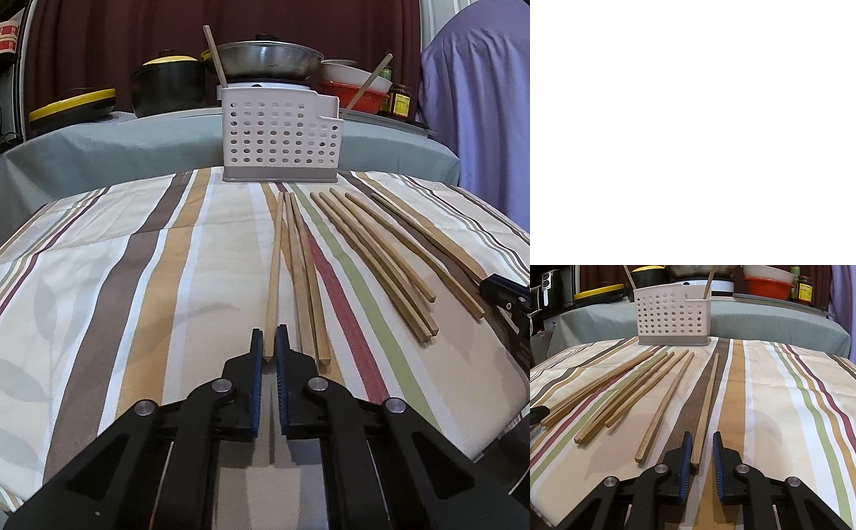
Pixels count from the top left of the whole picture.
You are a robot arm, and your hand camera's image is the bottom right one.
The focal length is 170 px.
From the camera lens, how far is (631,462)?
0.383 feet

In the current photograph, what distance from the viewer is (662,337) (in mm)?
374

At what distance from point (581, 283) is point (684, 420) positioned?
142.4 centimetres

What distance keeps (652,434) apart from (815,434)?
15.2cm

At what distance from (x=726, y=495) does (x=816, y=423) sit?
0.137 metres

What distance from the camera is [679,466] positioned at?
84mm

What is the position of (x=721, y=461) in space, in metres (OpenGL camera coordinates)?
(0.015, -0.036, -0.086)

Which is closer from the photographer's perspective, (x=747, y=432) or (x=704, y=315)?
(x=747, y=432)

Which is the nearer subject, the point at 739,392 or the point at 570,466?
the point at 570,466

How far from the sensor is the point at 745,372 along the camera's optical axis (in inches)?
9.59

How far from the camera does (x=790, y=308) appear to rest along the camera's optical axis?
17.88 inches

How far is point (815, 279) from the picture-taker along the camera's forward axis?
1.703ft

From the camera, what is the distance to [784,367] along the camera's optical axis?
25.9 cm

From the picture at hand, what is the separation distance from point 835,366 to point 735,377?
0.278 metres

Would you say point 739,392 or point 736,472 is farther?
point 739,392

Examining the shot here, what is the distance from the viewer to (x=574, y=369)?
0.290 meters

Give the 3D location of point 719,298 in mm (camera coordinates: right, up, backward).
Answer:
(89, 348, -509)
